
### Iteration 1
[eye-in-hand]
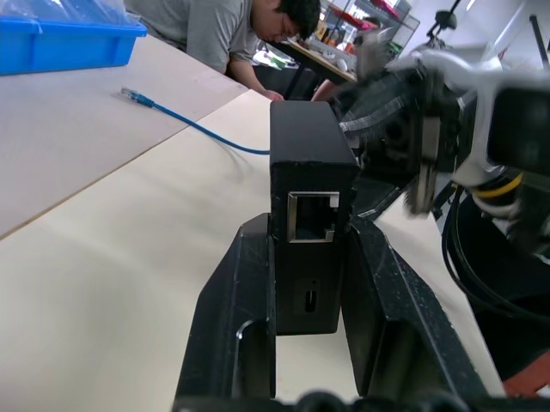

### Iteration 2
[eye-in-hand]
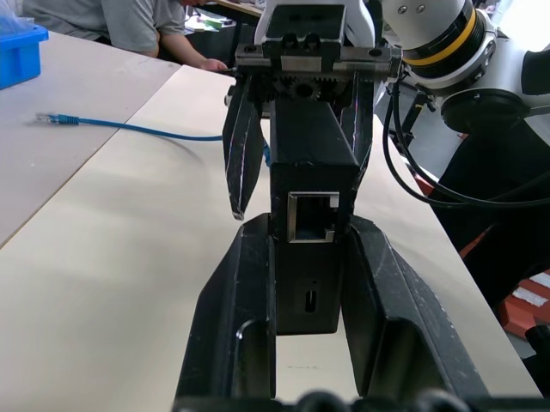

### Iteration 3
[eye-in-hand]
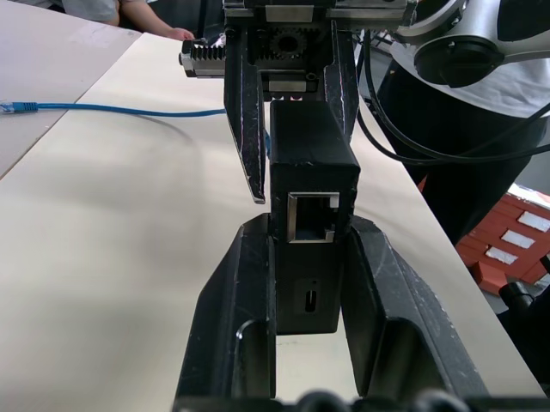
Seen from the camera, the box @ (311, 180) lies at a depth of 76 mm.
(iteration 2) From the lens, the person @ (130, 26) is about 1076 mm away.
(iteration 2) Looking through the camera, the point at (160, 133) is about 401 mm away.
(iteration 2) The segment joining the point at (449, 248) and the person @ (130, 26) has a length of 1155 mm.
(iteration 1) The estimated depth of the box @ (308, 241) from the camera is 82 mm.
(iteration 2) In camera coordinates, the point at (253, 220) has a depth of 92 mm.
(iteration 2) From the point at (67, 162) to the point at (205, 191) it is 134 mm.
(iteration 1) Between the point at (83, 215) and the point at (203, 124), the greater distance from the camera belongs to the point at (203, 124).
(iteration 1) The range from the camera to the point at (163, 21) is 1176 mm.
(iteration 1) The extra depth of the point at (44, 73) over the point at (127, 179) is 80 mm.
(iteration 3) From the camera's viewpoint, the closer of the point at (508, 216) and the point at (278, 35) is the point at (278, 35).
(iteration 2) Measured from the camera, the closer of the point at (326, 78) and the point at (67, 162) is the point at (326, 78).
